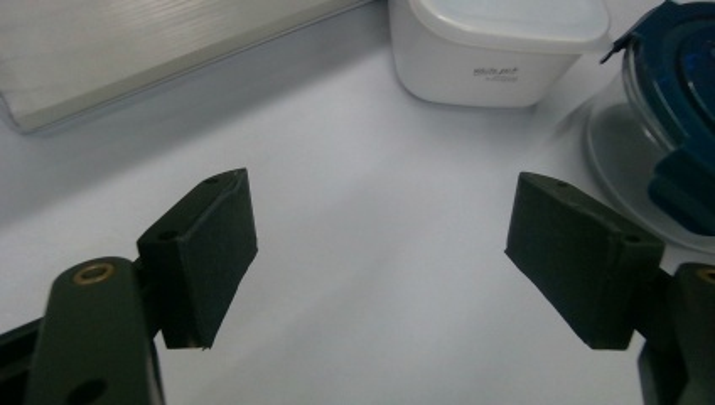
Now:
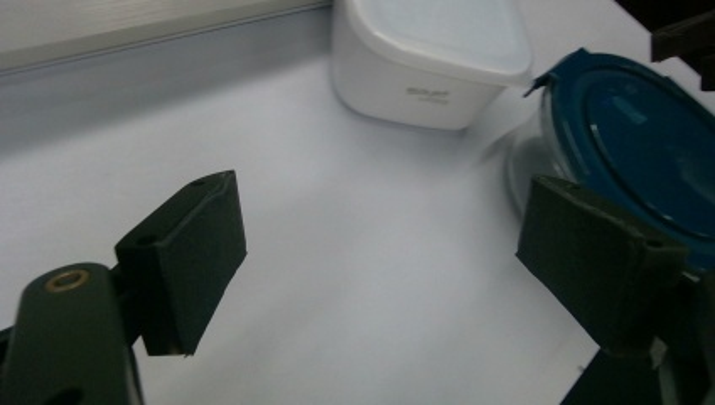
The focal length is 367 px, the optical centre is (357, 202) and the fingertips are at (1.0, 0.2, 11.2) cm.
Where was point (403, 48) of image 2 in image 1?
[468, 28]
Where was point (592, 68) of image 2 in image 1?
[683, 20]
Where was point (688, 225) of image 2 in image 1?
out of view
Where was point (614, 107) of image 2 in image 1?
[713, 60]
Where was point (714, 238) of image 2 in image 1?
out of view
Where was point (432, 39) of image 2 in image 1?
[498, 16]
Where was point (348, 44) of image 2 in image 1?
[408, 32]
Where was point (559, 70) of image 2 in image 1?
[641, 28]
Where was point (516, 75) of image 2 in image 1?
[592, 40]
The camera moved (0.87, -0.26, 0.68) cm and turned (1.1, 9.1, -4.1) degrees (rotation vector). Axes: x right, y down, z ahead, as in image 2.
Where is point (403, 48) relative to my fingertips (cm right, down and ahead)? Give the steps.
Same point in image 1: (468, 28)
Lens distortion: small, but the parallax is too slight for a reliable depth
Depth: about 18.3 cm
Right of the camera = (x - centre x) * depth / focal length = (403 - 357) * 18.3 / 367 = 2.3 cm
Down from the camera = (y - centre y) * depth / focal length = (48 - 202) * 18.3 / 367 = -7.7 cm
Offset = (right, down, depth) - fingertips = (2.3, -7.7, 18.3) - (1.0, 0.2, 11.2) = (1.3, -7.9, 7.1) cm
Is that point where the fingertips would close? no
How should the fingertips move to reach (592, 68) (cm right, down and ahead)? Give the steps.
Same point in image 1: (683, 20)
Lens distortion: small
Corrected for the turn = (683, 20) rotated by (-1.1, -9.1, 4.1) degrees = (599, 68)
Shift in x = 599 - 592 = 7 px, too small to triangulate
Depth: about 22.0 cm
Right of the camera = (x - centre x) * depth / focal length = (592 - 357) * 22.0 / 367 = 14.1 cm
Down from the camera = (y - centre y) * depth / focal length = (68 - 202) * 22.0 / 367 = -8.0 cm
Offset = (right, down, depth) - fingertips = (14.1, -8.0, 22.0) - (1.0, 0.2, 11.2) = (13.1, -8.2, 10.8) cm
Is that point where the fingertips would close? no
